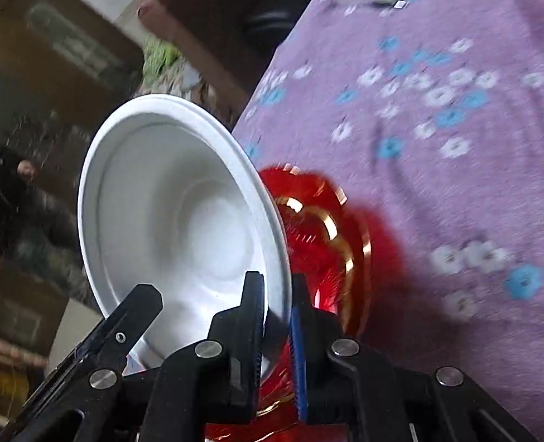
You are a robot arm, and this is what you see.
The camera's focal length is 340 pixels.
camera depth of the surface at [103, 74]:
270.6cm
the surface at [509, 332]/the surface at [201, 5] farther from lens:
the surface at [201, 5]
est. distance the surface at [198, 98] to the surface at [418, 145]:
148.0cm
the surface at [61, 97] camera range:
244.6cm
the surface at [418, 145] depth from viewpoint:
24.1cm
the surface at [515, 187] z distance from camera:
17.9cm
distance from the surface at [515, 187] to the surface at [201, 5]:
134.6cm
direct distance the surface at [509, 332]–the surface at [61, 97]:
322.7cm
